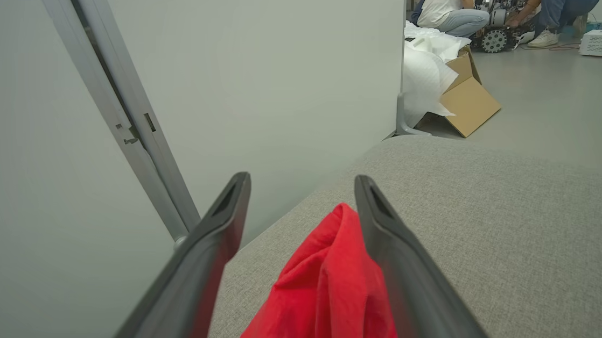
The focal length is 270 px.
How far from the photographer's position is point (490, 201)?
0.916ft

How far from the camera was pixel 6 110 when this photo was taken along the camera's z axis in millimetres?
298

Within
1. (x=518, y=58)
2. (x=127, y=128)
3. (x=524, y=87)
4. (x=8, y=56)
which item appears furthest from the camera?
(x=518, y=58)

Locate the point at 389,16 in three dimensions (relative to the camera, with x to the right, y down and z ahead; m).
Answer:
(0.281, -0.488, 0.839)

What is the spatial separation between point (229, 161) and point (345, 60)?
1.459 feet

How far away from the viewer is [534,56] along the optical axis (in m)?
1.99

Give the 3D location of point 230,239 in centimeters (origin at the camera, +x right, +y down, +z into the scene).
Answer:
(-2.3, 2.3, 8.4)

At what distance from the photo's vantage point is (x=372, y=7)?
2.519 feet

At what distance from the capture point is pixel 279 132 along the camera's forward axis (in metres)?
0.65

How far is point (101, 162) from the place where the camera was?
1.321ft

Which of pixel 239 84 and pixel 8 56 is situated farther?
pixel 239 84

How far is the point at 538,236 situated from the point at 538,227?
1.4cm

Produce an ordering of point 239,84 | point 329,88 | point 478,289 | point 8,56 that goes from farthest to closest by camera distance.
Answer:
point 329,88 > point 239,84 > point 8,56 > point 478,289

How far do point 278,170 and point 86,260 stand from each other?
16.95 inches

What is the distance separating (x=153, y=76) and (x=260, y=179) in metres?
0.33

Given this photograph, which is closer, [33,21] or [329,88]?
[33,21]

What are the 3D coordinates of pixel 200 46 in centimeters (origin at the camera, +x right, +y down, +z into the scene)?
(-17.8, -21.8, 45.8)

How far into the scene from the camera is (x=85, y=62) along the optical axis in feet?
1.15

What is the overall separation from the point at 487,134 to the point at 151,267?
133.8cm

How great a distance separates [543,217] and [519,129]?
116.8cm

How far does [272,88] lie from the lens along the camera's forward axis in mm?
599

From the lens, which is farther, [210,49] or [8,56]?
[210,49]

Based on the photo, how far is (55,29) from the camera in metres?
0.32
